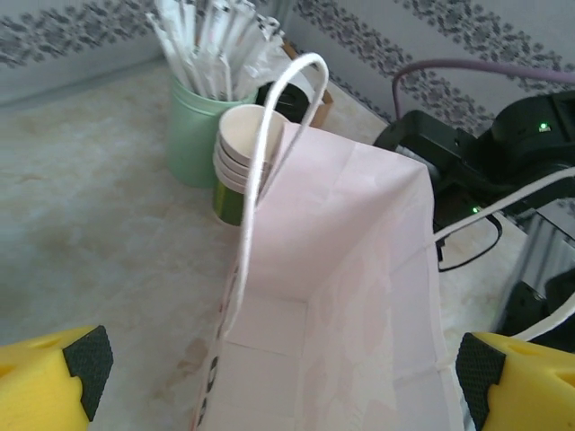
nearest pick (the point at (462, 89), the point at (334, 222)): The point at (334, 222).
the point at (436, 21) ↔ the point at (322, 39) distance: 26.3 centimetres.
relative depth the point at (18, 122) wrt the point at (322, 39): -34.0 centimetres.
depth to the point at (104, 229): 44.0 centimetres.
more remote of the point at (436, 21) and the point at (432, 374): The point at (436, 21).
